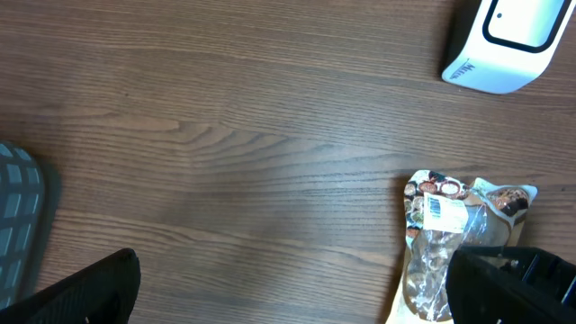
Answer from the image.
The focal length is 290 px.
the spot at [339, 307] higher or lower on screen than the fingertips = lower
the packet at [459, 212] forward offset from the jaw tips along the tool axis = 20.4 centimetres
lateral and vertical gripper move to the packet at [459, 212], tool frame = 19.5 centimetres right, 12.5 centimetres down
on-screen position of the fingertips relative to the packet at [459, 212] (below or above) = below
